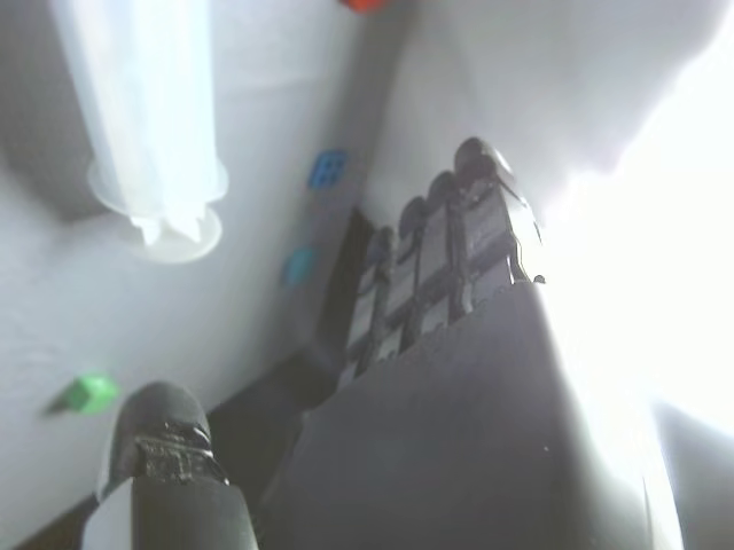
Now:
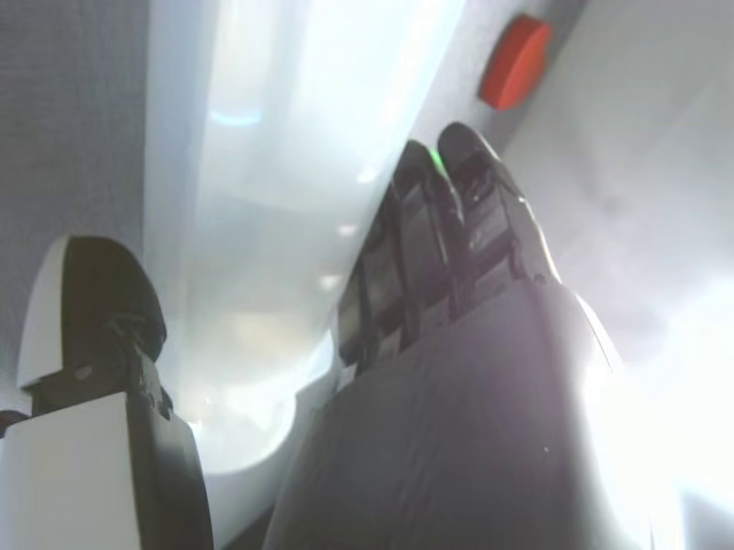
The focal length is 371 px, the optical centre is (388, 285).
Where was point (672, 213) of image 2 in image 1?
[530, 88]
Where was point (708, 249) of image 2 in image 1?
[560, 118]
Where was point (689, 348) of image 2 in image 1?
[559, 210]
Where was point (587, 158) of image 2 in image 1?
[466, 43]
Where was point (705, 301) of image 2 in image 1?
[564, 166]
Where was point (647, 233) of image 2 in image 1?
[513, 108]
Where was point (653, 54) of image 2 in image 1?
out of view
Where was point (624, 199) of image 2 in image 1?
[494, 79]
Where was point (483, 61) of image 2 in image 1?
out of view
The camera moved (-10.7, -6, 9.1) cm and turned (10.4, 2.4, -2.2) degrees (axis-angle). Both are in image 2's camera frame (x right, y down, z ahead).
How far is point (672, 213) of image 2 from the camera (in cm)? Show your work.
In image 1: (530, 88)
Lens distortion: small
Corrected for the turn = (530, 88) rotated by (-10.4, -2.4, 2.2) degrees = (509, 174)
Disparity in x = 509 - 672 = -163 px
Pixels from centre = 509 - 388 = 121 px
Depth = (focal length * move right - pixels from centre * move ahead) / disparity = (371 * (-10.7) - 121 * 9.1) / (-163) = (-3969.7 - 1101.1) / (-163) = -5070.8 / (-163) = 31.1 cm
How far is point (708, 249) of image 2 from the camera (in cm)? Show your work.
In image 1: (560, 118)
Lens distortion: small
Corrected for the turn = (560, 118) rotated by (-10.4, -2.4, 2.2) degrees = (537, 202)
Disparity in x = 537 - 708 = -171 px
Pixels from centre = 537 - 388 = 149 px
Depth = (focal length * move right - pixels from centre * move ahead) / disparity = (371 * (-10.7) - 149 * 9.1) / (-171) = (-3969.7 - 1355.9) / (-171) = -5325.6 / (-171) = 31.1 cm
